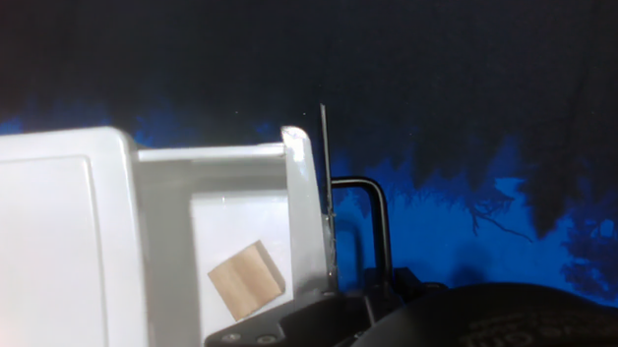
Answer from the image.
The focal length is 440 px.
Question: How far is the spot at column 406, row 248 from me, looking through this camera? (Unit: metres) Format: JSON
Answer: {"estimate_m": 0.372}

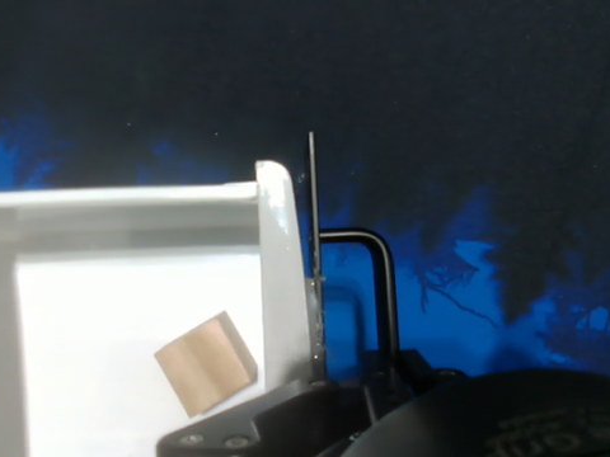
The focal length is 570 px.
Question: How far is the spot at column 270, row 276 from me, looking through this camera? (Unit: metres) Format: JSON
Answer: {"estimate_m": 0.174}

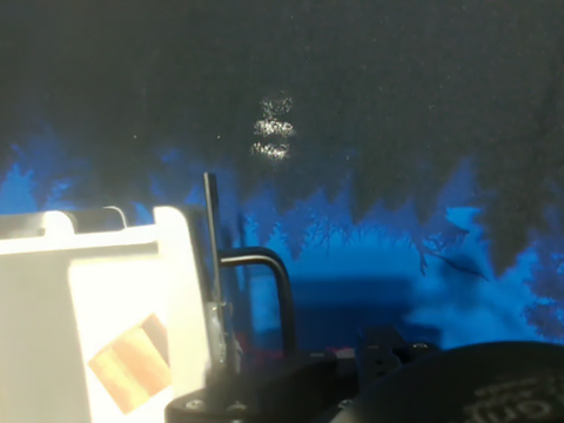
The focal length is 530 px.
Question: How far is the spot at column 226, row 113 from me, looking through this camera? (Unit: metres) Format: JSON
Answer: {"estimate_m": 0.372}

